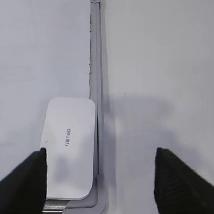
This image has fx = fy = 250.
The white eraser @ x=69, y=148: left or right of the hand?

left

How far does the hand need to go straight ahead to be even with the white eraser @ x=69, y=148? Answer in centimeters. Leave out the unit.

14.8

